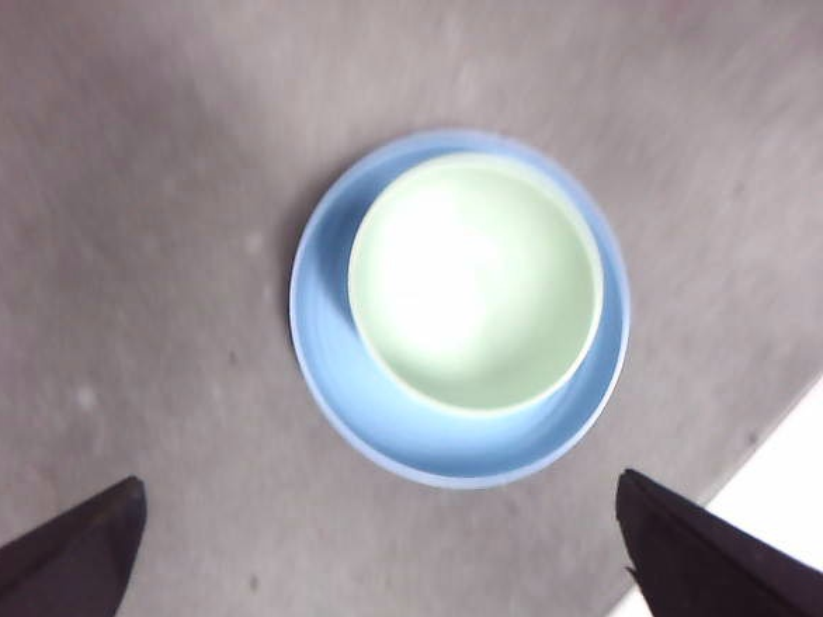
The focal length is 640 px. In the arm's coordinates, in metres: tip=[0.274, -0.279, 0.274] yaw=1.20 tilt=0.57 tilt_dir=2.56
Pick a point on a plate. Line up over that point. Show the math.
Plate: at (325, 353)
Spot straight below the gripper: (331, 474)
Offset right in the image ≈ -0.004 m
Offset up in the image ≈ 0.068 m
Image right, in the arm's axes = (cos(yaw), sin(yaw)) = (cos(1.20), sin(1.20)) = (0.362, 0.932)
Image up, in the arm's axes = (-sin(yaw), cos(yaw)) = (-0.932, 0.362)
Move = offset right × image right + offset up × image up = -0.004 × (0.362, 0.932) + 0.068 × (-0.932, 0.362) = (-0.065, 0.021) m
Goal = tip + move = (0.274, -0.279) + (-0.065, 0.021) = (0.209, -0.258) m
Distance to move = √((-0.065)² + 0.021²) = 0.068 m
Already lined up (within 0.02 m)? 0.068 ≥ 0.02, so no
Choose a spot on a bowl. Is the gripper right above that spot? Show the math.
Bowl: at (473, 283)
Spot straight below the gripper: (331, 474)
Offset right in the image ≈ 0.087 m
Offset up in the image ≈ 0.114 m
Image right, in the arm's axes = (cos(yaw), sin(yaw)) = (cos(1.20), sin(1.20)) = (0.362, 0.932)
Image up, in the arm's axes = (-sin(yaw), cos(yaw)) = (-0.932, 0.362)
Move = offset right × image right + offset up × image up = 0.087 × (0.362, 0.932) + 0.114 × (-0.932, 0.362) = (-0.075, 0.122) m
Goal = tip + move = (0.274, -0.279) + (-0.075, 0.122) = (0.199, -0.157) m
Distance to move = √((-0.075)² + 0.122²) = 0.143 m
Lined up (within 0.02 m)? 0.143 ≥ 0.02, so no
